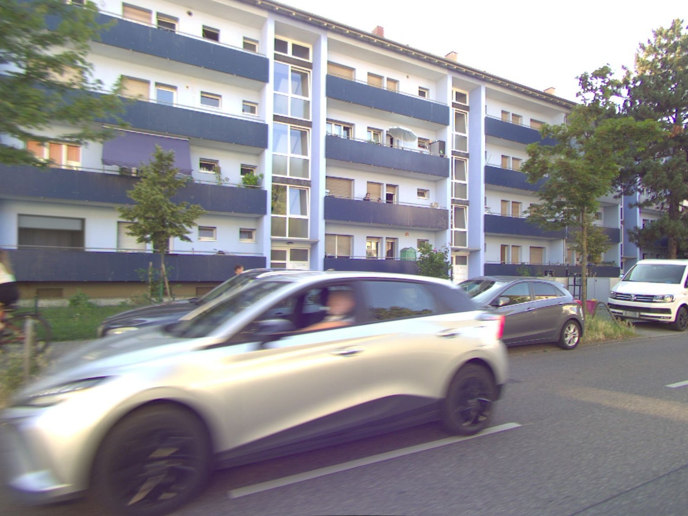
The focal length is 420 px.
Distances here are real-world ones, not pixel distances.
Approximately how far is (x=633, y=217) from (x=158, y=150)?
111 feet

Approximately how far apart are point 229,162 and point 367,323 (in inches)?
607

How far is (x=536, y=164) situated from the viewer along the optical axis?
33.8 ft

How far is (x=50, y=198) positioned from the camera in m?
15.2

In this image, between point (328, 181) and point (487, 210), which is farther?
point (487, 210)

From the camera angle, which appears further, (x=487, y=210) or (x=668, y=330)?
(x=487, y=210)

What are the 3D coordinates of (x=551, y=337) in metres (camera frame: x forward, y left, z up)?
(8.63, -4.32, -1.59)

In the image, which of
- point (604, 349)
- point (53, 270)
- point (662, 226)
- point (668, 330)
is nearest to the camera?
point (604, 349)

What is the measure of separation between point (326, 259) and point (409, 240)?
572 cm

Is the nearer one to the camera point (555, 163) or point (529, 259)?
point (555, 163)

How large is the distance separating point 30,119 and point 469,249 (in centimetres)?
2272

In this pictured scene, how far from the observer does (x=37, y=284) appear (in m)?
7.35

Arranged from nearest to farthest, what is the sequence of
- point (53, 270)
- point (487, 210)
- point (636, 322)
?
point (636, 322) → point (53, 270) → point (487, 210)

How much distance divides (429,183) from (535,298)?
1619 centimetres

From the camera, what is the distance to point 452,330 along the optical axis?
3875mm

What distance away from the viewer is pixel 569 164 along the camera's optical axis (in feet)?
30.0

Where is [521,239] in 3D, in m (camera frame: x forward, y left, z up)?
(27.38, -11.71, 1.18)

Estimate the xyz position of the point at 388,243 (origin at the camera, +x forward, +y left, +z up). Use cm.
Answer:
(2289, -241, 75)

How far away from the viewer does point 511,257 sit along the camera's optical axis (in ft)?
89.9

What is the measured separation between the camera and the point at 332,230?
828 inches

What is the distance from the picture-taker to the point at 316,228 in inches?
769

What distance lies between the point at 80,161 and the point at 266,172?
22.4 ft

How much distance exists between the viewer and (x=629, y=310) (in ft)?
39.6
